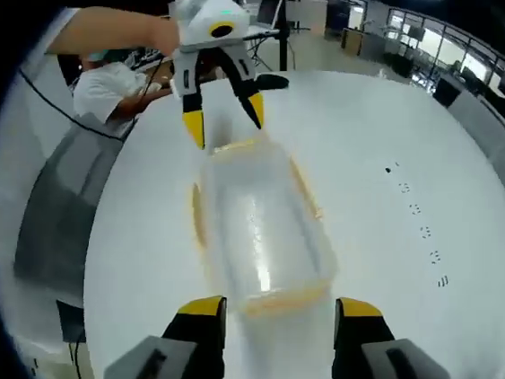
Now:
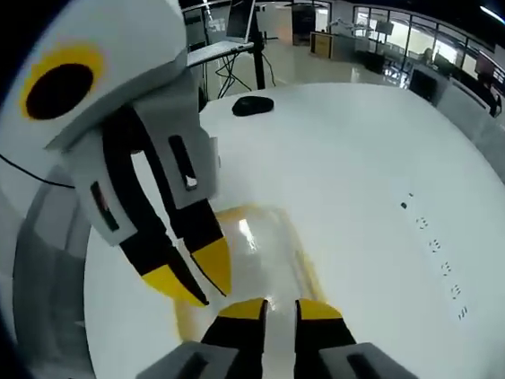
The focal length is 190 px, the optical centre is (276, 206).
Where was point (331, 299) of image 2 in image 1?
[308, 227]
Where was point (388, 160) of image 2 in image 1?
[382, 136]
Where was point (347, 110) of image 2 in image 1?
[355, 95]
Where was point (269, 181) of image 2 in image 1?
[274, 136]
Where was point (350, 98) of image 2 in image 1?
[360, 87]
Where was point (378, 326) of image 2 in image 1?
[350, 263]
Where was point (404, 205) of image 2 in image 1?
[388, 170]
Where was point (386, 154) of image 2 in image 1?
[381, 132]
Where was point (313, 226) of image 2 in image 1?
[303, 170]
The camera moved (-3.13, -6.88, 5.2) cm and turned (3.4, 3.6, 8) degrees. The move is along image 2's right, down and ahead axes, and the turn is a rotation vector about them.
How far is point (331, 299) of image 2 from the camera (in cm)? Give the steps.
Match in image 1: (308, 227)
Lens distortion: too large to triangulate
Estimated depth ≈ 18.9 cm
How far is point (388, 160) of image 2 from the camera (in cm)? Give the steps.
Match in image 1: (382, 136)
Lens distortion: too large to triangulate
Estimated depth ≈ 30.9 cm
